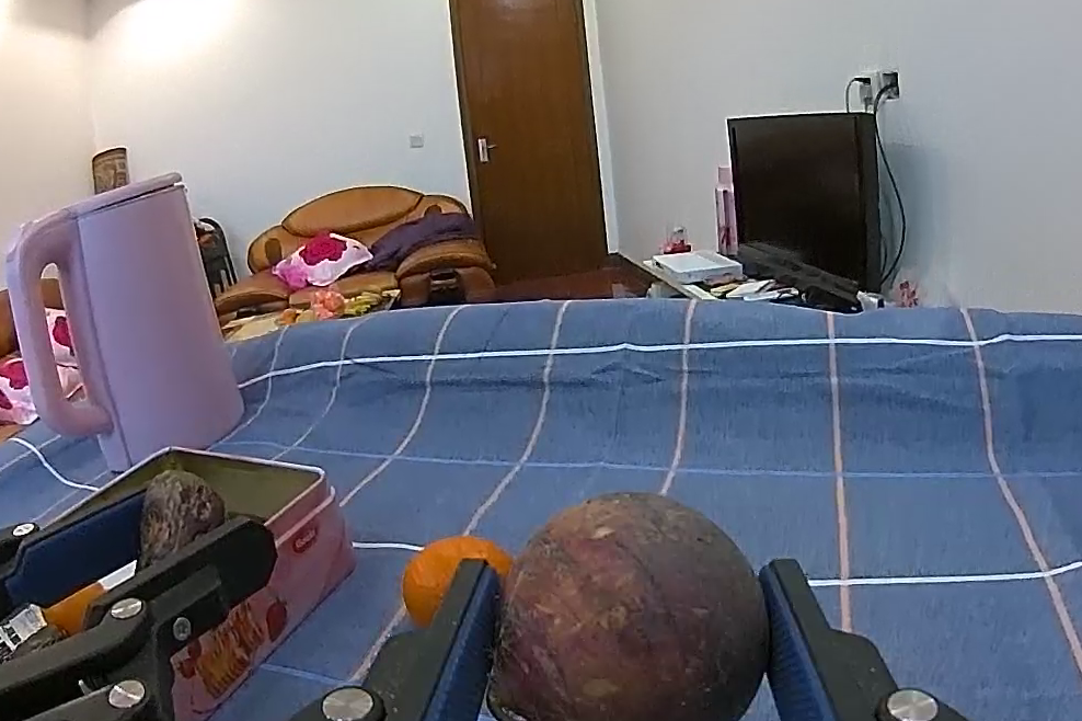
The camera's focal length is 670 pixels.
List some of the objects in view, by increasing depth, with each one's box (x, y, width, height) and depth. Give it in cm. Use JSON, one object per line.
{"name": "orange fruit", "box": [402, 536, 111, 91], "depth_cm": 24.0}
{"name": "pink electric kettle", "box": [7, 174, 236, 298], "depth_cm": 41.5}
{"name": "black television", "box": [728, 112, 156, 179], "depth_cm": 170.9}
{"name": "pink floral pillow", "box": [272, 233, 99, 57], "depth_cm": 324.9}
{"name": "brown leather sofa", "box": [216, 186, 278, 132], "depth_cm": 362.7}

